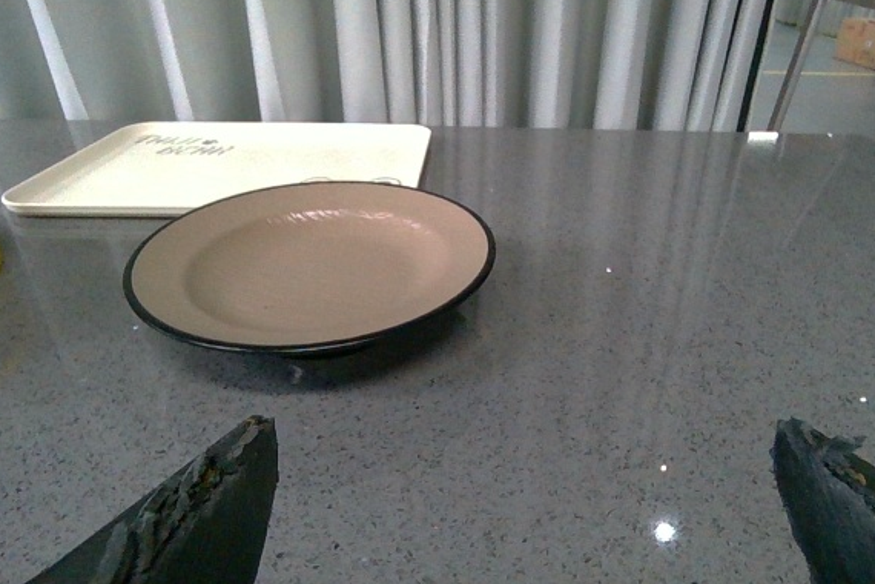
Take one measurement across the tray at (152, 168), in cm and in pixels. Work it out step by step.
Actual span ≈ 37.7 cm
Opposite edges: (48, 169), (421, 169)
Span in pixels = 421 − 48 = 373 px
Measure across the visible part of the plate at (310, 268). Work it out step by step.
Actual span ≈ 21.3 cm
Opposite edges: (126, 269), (490, 269)
Span in pixels = 490 − 126 = 364 px
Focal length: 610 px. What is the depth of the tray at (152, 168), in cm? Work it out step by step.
Distance from the camera = focal length × actual span ÷ span in pixels = 610 × 37.7 ÷ 373 = 61.7 cm
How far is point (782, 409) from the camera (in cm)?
32.7
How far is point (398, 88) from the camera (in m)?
0.775
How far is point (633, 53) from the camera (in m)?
0.752
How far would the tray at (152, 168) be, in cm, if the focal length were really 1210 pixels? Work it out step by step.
Distance from the camera = focal length × actual span ÷ span in pixels = 1210 × 37.7 ÷ 373 = 122.3 cm
